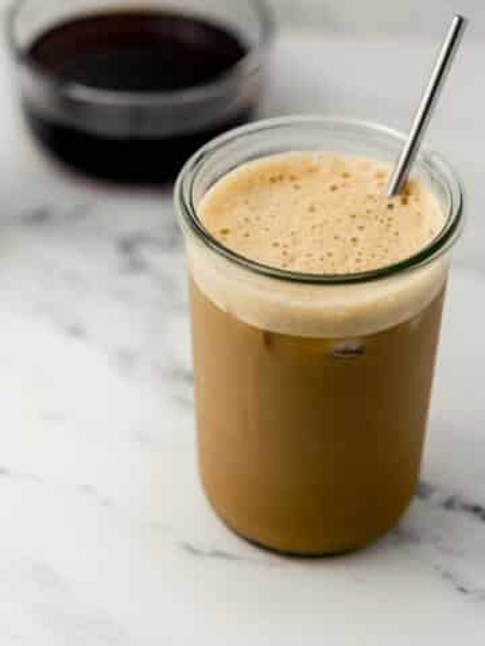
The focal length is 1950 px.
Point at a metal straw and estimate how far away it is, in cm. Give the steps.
Location: (427, 105)
Edge pixels: (391, 197), (462, 16)
Apparent span = sqrt((462 - 391)^2 + (197 - 16)^2) = 194 px
True span ≈ 5.8 cm
Distance = focal length * true span / apparent span = 1950 * 5.8 / 194 = 58.3 cm
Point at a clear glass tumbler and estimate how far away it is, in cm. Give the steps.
Location: (313, 360)
Edge pixels: (309, 117), (313, 553)
Apparent span = sqrt((313 - 309)^2 + (553 - 117)^2) = 436 px
True span ≈ 13.3 cm
Distance = focal length * true span / apparent span = 1950 * 13.3 / 436 = 59.5 cm
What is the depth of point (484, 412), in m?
0.69
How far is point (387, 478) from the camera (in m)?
0.62
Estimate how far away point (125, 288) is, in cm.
75.7
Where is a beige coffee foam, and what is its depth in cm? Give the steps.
Location: (315, 244)
Edge pixels: (189, 241), (445, 260)
Apparent span = sqrt((445 - 189)^2 + (260 - 241)^2) = 257 px
True span ≈ 7.8 cm
Distance = focal length * true span / apparent span = 1950 * 7.8 / 257 = 59.2 cm
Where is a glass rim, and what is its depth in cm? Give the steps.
Location: (301, 276)
Edge pixels: (174, 190), (462, 217)
Apparent span = sqrt((462 - 174)^2 + (217 - 190)^2) = 289 px
True span ≈ 8.6 cm
Distance = focal length * true span / apparent span = 1950 * 8.6 / 289 = 58.0 cm
